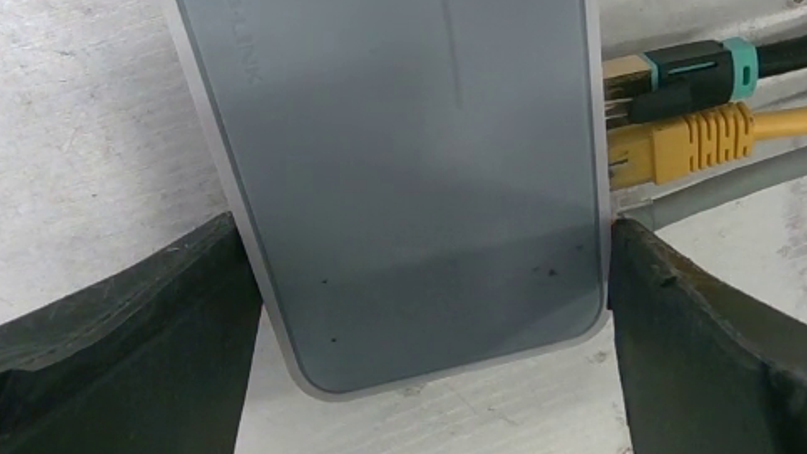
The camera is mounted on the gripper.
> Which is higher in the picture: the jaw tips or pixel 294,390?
The jaw tips
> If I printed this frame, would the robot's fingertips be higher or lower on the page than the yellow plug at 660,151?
Lower
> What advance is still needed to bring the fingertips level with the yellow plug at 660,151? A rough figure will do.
0.01 m
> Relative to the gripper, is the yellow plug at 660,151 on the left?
No
